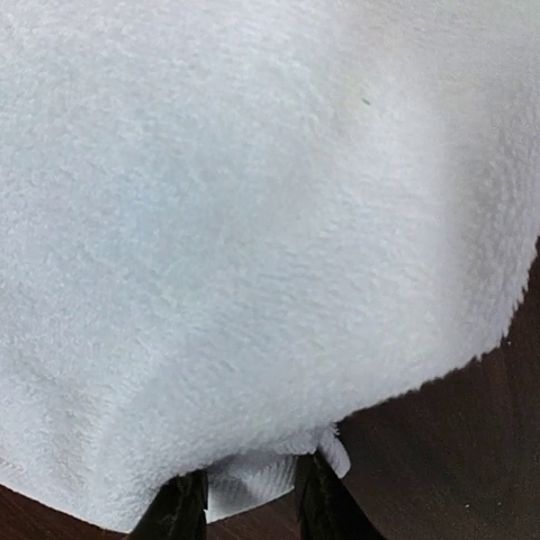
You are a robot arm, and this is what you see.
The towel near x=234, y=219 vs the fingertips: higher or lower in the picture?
Higher
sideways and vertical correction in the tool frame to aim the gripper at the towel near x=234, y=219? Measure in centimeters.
Left 0.4 centimeters / up 6.6 centimeters
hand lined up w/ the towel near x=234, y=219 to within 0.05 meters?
No
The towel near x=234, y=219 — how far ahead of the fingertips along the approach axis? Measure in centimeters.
0.8 centimeters
